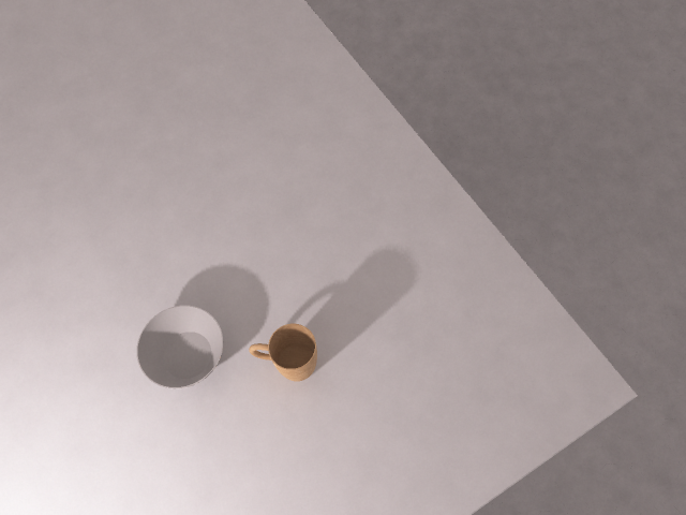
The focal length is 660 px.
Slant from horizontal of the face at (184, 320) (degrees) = 57
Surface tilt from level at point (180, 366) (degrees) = 0
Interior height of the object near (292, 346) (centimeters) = 8
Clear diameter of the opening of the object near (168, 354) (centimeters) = 13
